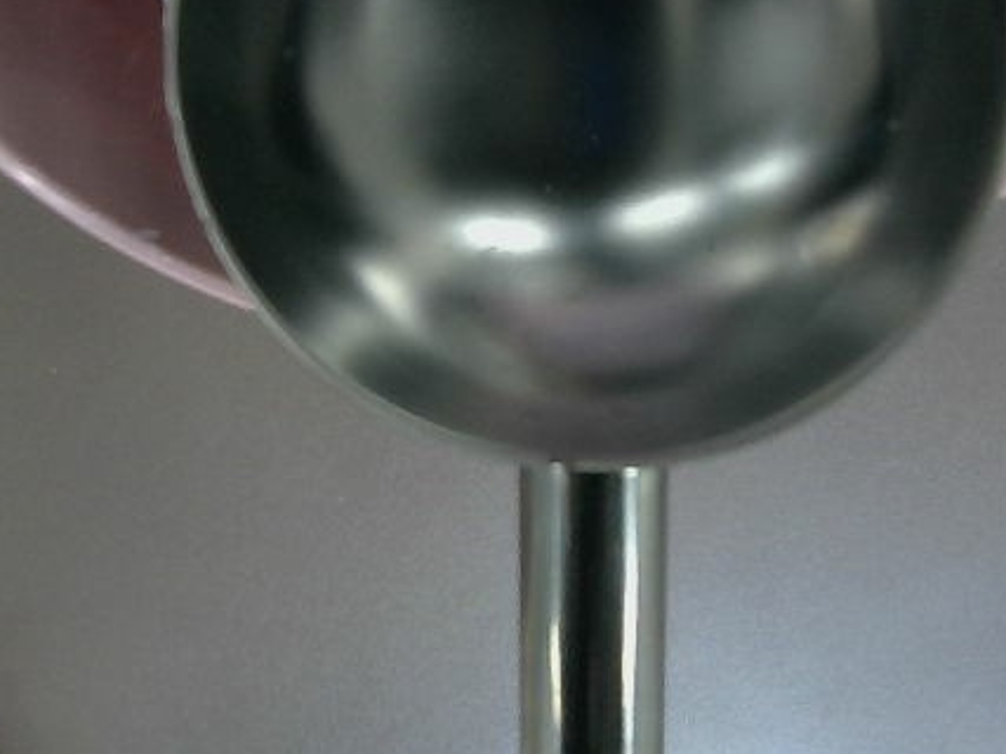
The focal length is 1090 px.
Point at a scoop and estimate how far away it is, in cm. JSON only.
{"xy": [597, 43], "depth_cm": 11.2}
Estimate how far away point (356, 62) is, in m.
0.115
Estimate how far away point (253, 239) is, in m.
0.123
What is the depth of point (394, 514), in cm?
29.0
